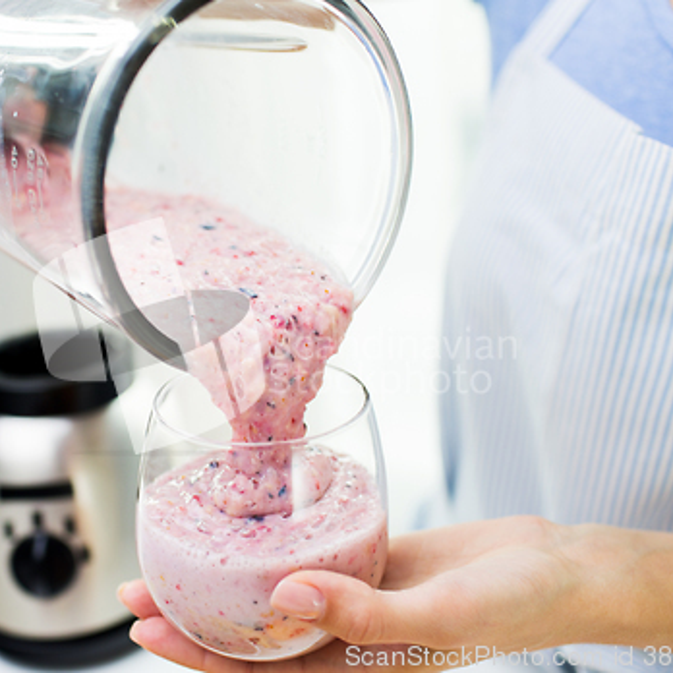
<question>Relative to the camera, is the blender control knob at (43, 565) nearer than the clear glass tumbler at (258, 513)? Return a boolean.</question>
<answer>False</answer>
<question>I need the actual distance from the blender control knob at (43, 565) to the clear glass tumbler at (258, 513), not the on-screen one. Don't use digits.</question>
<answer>Twenty-one centimetres</answer>
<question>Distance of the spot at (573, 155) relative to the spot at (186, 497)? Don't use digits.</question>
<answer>Thirty-one centimetres</answer>
